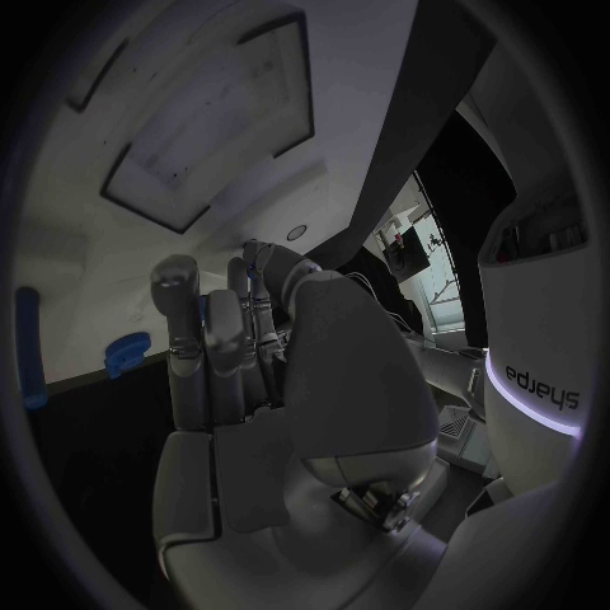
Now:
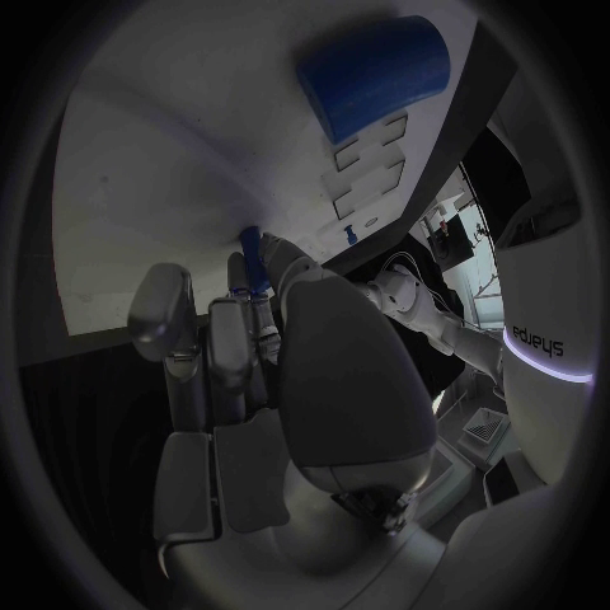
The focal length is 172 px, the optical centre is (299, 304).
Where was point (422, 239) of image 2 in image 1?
[377, 252]
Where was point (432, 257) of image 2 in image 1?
[388, 269]
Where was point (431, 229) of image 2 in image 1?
[386, 242]
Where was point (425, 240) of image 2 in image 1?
[380, 254]
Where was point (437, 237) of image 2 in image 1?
[393, 249]
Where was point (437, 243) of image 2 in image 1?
[393, 255]
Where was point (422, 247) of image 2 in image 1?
[378, 260]
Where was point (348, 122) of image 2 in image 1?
moved
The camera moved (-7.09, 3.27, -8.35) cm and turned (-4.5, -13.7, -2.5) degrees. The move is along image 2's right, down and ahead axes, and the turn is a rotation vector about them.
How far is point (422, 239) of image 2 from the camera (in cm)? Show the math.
Match in image 1: (377, 252)
Lens distortion: too large to triangulate
Estimated depth ≈ 141.6 cm
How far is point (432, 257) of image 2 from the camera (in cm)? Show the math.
Match in image 1: (388, 269)
Lens distortion: too large to triangulate
Estimated depth ≈ 138.9 cm
